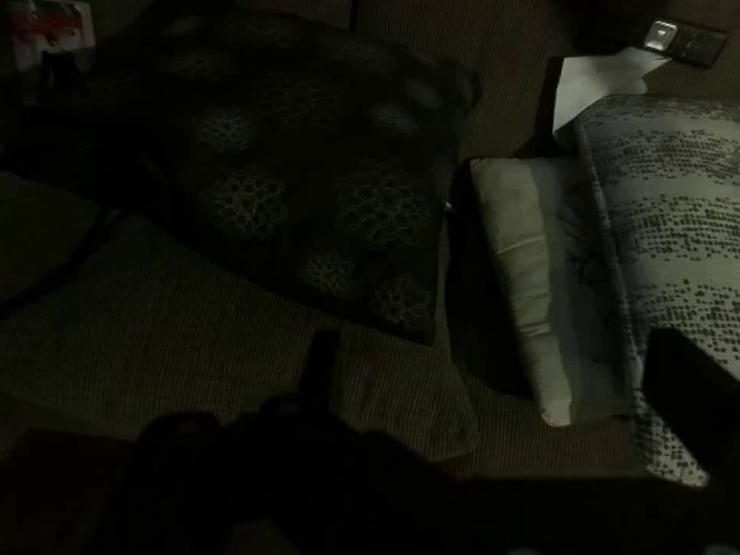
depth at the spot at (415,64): 71 cm
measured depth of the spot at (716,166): 71 cm
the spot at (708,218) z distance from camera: 66 cm
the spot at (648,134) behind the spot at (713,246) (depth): 11 cm
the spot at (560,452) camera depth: 71 cm
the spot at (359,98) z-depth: 61 cm
